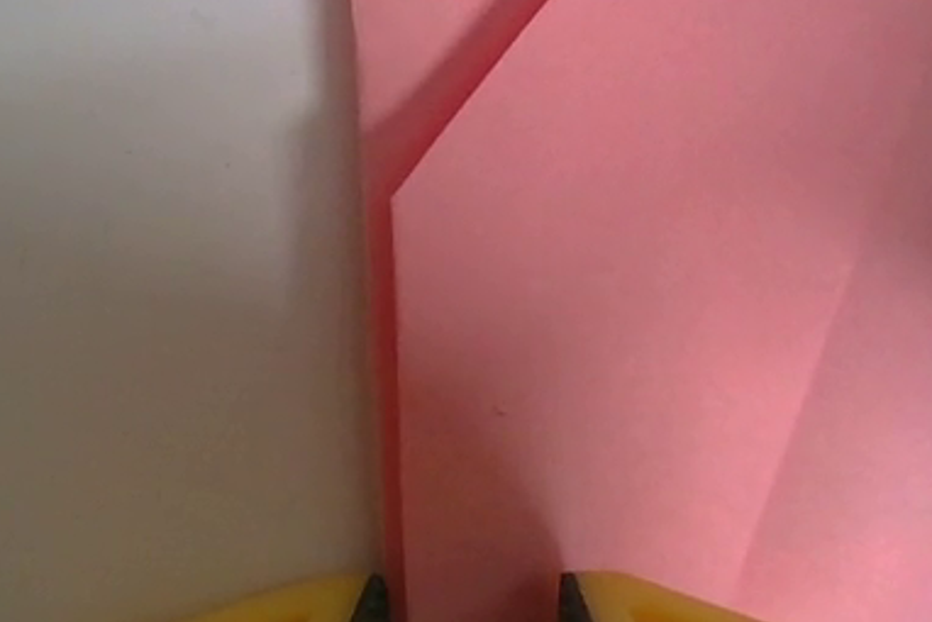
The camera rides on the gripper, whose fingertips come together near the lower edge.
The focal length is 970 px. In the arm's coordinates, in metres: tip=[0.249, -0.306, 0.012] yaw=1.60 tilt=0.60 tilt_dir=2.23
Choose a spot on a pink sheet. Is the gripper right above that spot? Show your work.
Pink sheet: pixel (769, 25)
Spot straight below the gripper: (468, 608)
Gap right in the picture ≈ 0.036 m
Gap up in the picture ≈ 0.058 m
Picture right, in the arm's axes = (cos(yaw), sin(yaw)) = (cos(1.60), sin(1.60)) = (-0.029, 1.000)
Picture up, in the arm's axes = (-sin(yaw), cos(yaw)) = (-1.000, -0.029)
Move = gap right · picture right + gap up · picture up = 0.036 · (-0.029, 1.000) + 0.058 · (-1.000, -0.029) = (-0.059, 0.034) m
Target = tip + move = (0.249, -0.306) + (-0.059, 0.034) = (0.190, -0.272) m
Length of the move = √((-0.059)² + 0.034²) = 0.068 m
Lined up (within 0.02 m)? 0.068 ≥ 0.02, so no
